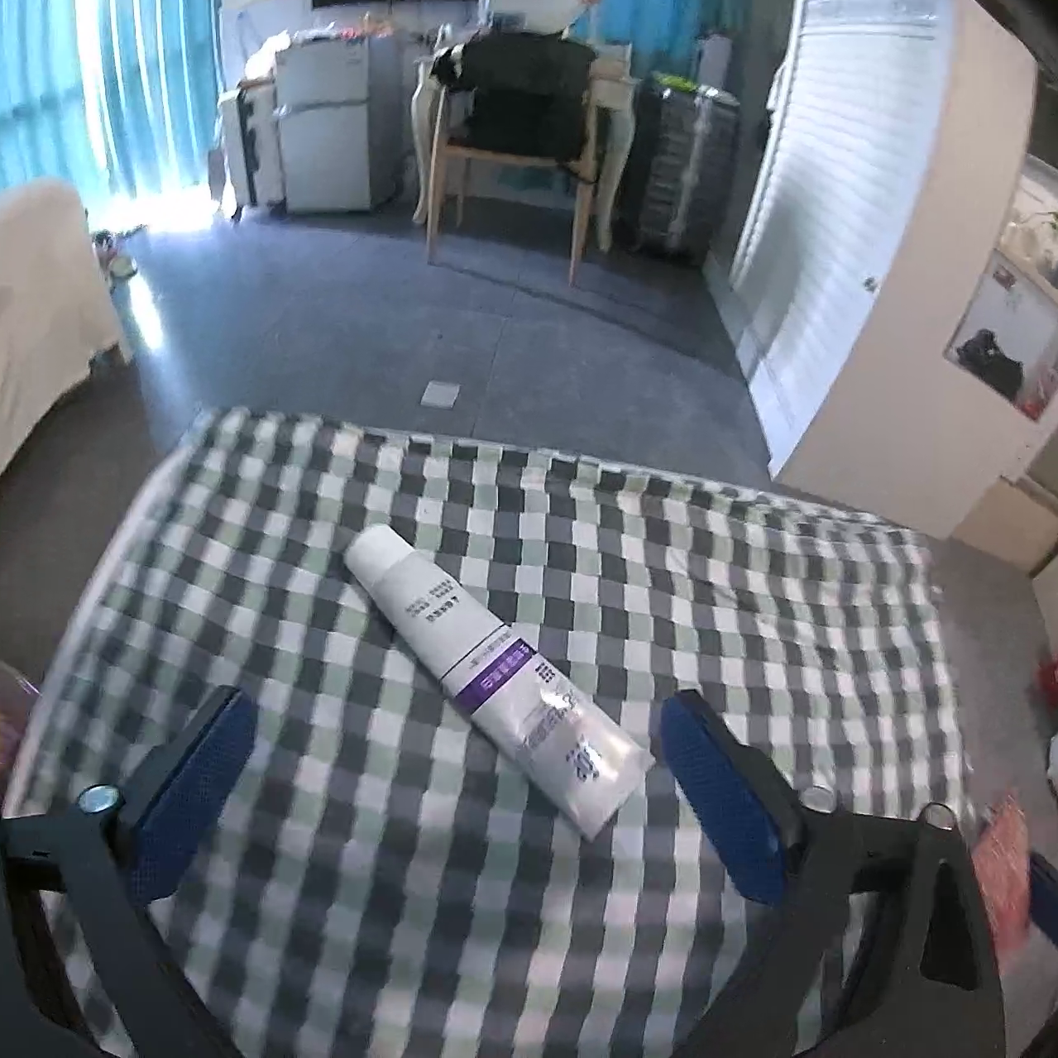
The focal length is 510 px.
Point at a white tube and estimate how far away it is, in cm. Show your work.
Position in the image: (533, 712)
Opposite edges: (457, 705), (522, 640)
Span in pixels = sqrt((522 - 457)**2 + (705 - 640)**2) = 92 px
Physical span ~ 2.8 cm
Depth = focal length * physical span / span in pixels = 510 * 2.8 / 92 = 15.5 cm
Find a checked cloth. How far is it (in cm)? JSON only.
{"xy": [385, 892], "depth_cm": 11.5}
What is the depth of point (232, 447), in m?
0.197
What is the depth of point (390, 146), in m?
1.640
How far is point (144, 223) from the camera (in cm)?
198.1
